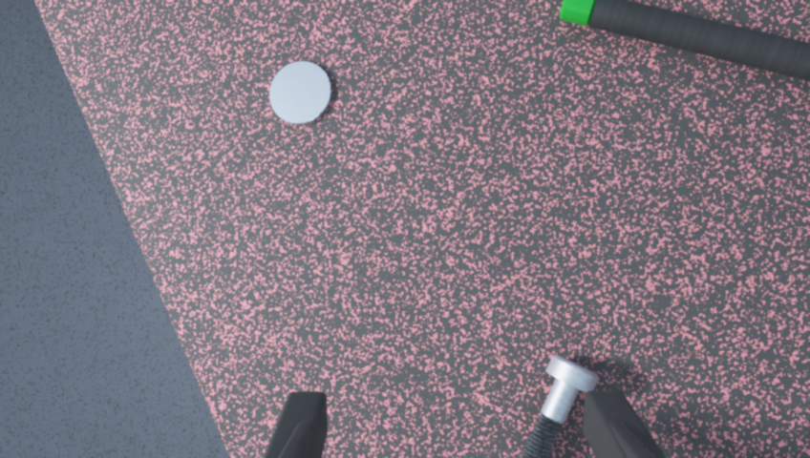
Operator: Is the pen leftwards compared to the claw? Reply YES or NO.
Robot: NO
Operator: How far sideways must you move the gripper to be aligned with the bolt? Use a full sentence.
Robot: Measured sideways from the fingers, the position of the bolt is 3.4cm right.
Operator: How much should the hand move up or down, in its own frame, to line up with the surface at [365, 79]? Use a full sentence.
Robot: Measured in the wrist cam image, the surface at [365, 79]'s vertical distance from the end effector's aim line is 8.0cm up.
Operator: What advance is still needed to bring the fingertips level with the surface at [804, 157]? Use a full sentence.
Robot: Counting only the direction the gripper points, the surface at [804, 157] is ahead of the jaw tips by 6.0cm.
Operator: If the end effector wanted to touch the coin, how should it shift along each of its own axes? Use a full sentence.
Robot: To touch the coin, the robot must shift its gripper 5.1cm left, 7.5cm up and 9.5cm forward.
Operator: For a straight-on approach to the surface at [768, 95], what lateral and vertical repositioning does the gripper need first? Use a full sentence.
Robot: Relative to where the gripper currently aims, the surface at [768, 95] lies 10.3cm right and 7.5cm up.
